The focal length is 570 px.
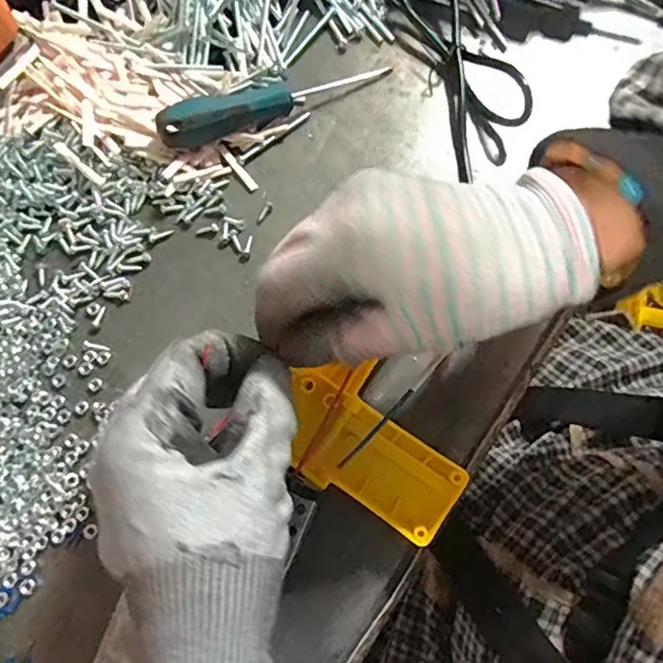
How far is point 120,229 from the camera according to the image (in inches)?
13.55

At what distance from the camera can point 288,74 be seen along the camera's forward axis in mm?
380

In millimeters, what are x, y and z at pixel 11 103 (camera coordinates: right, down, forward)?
(-196, -140, 350)

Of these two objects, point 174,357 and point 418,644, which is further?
point 418,644

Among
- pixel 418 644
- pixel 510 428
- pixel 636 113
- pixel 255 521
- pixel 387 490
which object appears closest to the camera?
pixel 255 521

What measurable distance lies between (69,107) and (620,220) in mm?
310

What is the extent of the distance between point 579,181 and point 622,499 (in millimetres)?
212

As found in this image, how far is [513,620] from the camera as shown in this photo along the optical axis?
1.071ft

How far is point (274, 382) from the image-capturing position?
0.225m

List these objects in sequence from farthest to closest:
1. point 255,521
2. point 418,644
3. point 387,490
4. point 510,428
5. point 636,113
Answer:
point 510,428 → point 418,644 → point 387,490 → point 636,113 → point 255,521

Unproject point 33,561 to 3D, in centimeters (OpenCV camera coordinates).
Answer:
(-15.3, 11.8, 29.3)

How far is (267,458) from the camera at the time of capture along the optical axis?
207 mm

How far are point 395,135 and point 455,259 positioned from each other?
0.203 m

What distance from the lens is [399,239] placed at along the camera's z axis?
193mm

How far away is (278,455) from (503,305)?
99 millimetres

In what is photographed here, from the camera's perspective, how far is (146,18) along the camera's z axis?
37.3 cm

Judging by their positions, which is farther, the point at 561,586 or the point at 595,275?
the point at 561,586

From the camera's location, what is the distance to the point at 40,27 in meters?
0.351

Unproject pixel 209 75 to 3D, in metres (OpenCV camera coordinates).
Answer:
(-0.078, -0.164, 0.366)

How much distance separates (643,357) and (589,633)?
0.266 metres

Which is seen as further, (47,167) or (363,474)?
(47,167)

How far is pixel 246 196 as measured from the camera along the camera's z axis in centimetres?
35.3
